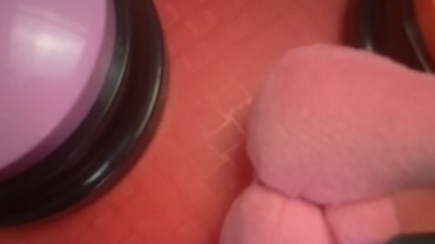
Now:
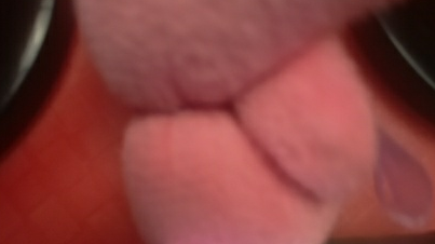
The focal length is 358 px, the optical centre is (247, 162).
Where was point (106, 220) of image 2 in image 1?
[189, 231]
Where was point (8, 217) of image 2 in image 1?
[118, 228]
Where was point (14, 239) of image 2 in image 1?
out of view
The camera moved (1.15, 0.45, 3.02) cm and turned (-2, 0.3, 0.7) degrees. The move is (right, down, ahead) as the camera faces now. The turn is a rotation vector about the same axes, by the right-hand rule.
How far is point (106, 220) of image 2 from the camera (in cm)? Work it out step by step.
Match in image 1: (189, 231)
Lens distortion: small
Corrected for the turn = (189, 231) rotated by (2, -0.3, -0.7) degrees = (188, 219)
Disparity in x = 188 - 106 = 82 px
Pixels from centre = 188 - 247 = -59 px
Depth = (focal length * move right - pixels from centre * move ahead) / disparity = (358 * 1.15 - (-59) * 3.02) / 82 = (411.7 - (-178.18)) / 82 = 589.88 / 82 = 7.2 cm
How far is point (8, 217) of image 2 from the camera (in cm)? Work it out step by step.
Match in image 1: (118, 228)
Lens distortion: too large to triangulate
Depth by eye: about 6.8 cm
